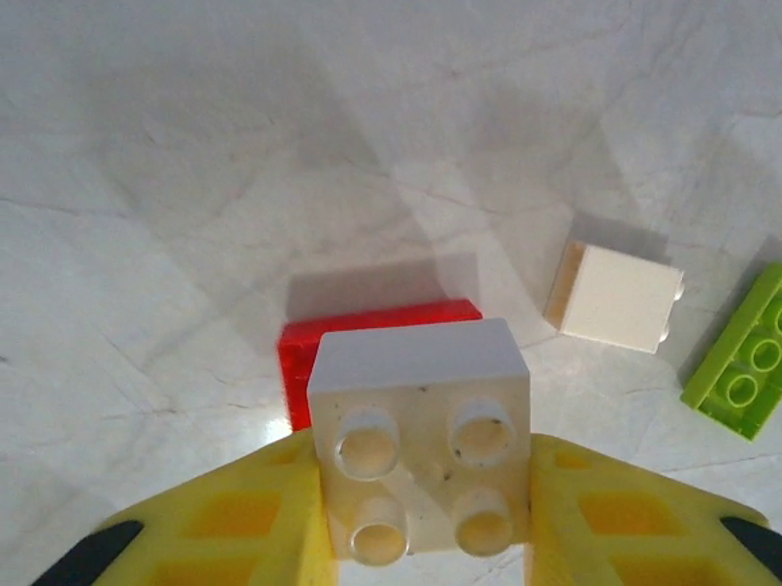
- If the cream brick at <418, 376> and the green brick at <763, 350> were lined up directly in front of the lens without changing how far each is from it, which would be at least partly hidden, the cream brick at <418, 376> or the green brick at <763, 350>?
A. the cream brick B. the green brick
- B
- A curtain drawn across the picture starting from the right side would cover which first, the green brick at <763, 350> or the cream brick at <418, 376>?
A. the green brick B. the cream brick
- A
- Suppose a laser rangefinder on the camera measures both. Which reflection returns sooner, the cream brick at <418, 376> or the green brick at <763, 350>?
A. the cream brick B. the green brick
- A
